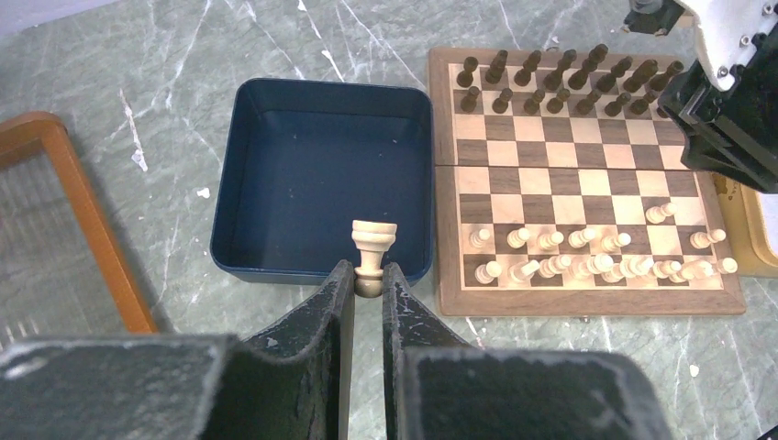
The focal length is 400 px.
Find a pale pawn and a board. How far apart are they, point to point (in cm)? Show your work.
Pale pawn: at (657, 213), depth ≈ 38.2 cm
Board: at (565, 171), depth ≈ 39.6 cm
Gap in the image plane ≈ 9.4 cm
Depth gap = 39.6 - 38.2 = 1.4 cm
Total distance = √(gap in the image plane² + depth gap²) = √(9.4² + 1.4²) = 9.5 cm
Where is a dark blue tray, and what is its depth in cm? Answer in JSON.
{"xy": [327, 159], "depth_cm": 41.2}
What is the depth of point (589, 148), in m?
0.406
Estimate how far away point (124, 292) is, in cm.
33.9
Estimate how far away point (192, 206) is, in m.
0.391
